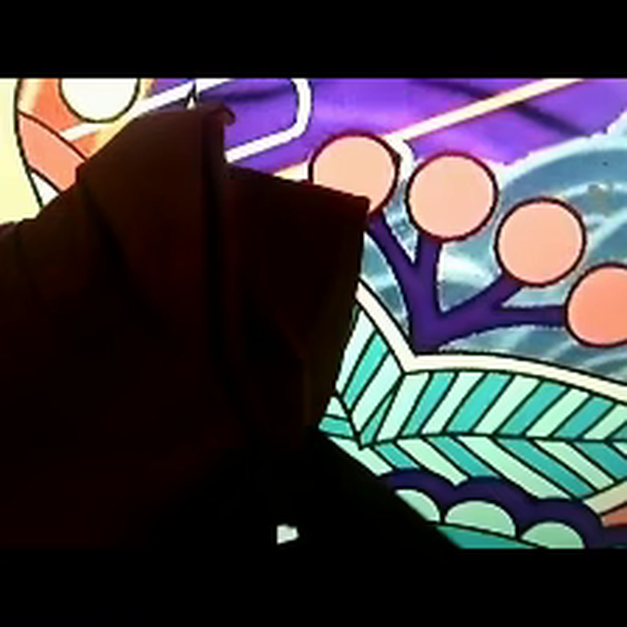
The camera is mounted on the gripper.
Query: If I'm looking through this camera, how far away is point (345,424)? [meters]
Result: 0.263
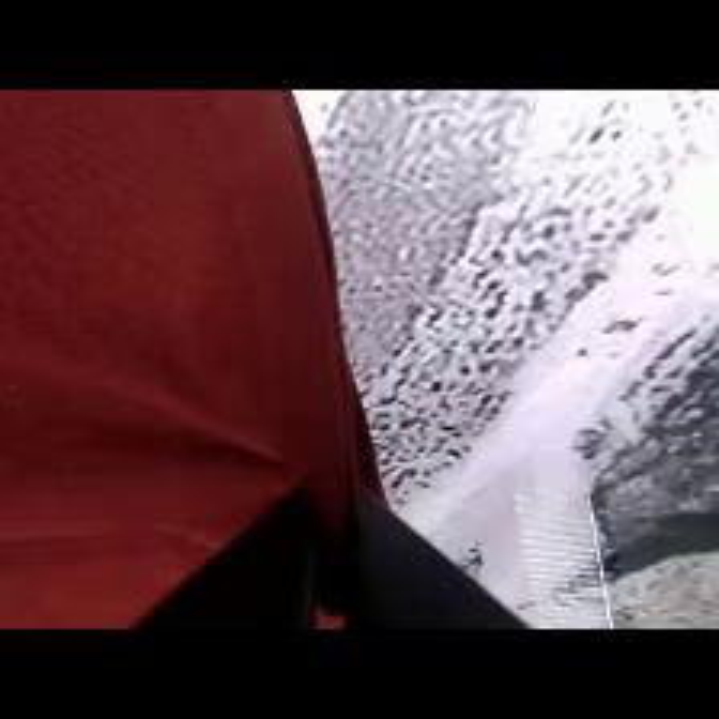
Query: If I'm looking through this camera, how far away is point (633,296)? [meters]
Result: 0.162
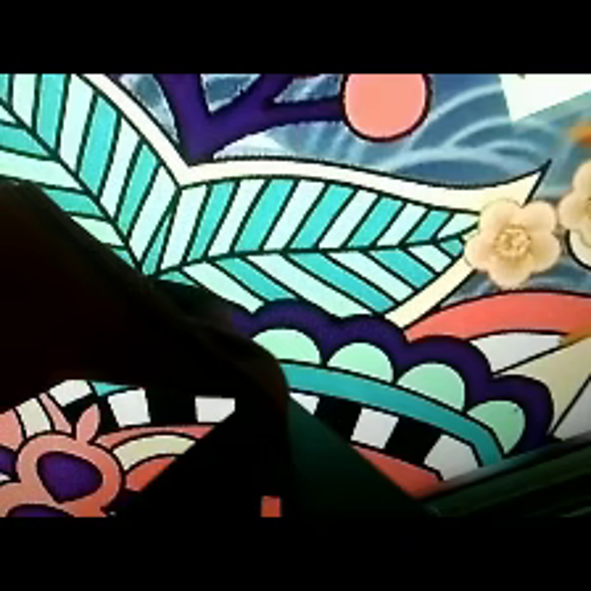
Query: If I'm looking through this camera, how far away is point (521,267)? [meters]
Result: 0.230
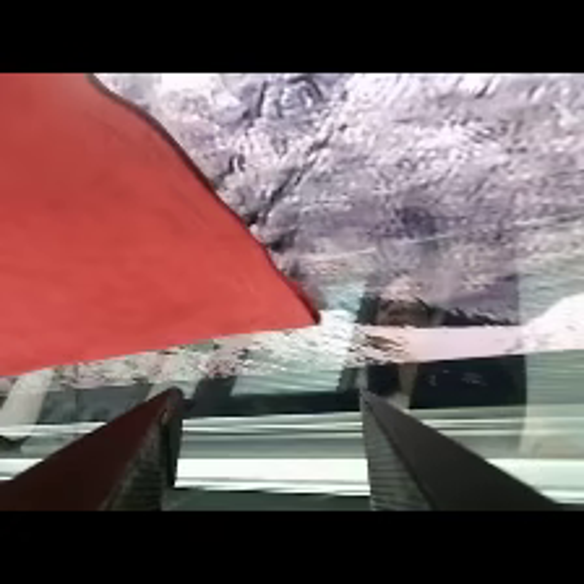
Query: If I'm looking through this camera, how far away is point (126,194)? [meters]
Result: 0.258
